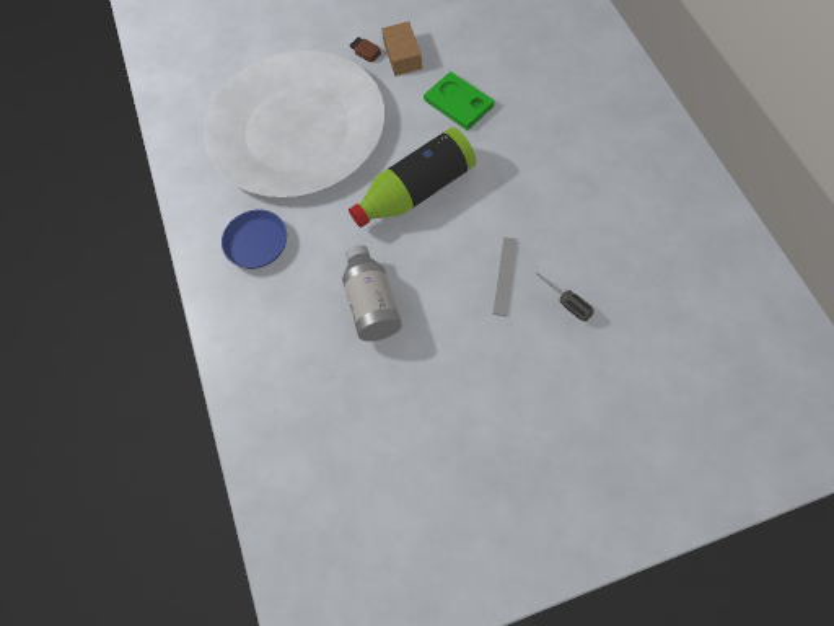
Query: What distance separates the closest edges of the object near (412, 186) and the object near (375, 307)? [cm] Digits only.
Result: 3
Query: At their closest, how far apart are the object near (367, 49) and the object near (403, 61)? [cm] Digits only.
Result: 1
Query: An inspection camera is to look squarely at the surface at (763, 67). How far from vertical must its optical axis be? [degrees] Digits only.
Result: 90
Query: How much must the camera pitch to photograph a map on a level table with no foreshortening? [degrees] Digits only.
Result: 25
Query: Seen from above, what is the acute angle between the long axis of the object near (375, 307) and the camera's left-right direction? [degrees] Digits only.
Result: 73
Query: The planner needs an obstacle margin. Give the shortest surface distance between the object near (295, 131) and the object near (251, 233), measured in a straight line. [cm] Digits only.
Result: 2
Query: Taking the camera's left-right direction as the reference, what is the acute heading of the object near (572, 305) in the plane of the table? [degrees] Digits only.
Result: 46
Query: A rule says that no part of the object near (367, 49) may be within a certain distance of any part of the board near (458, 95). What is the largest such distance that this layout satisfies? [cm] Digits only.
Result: 11
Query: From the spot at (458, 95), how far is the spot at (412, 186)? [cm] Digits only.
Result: 20
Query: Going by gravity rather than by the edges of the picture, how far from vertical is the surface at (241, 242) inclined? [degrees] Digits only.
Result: 90
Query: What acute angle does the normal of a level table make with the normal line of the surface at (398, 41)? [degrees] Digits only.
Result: 1
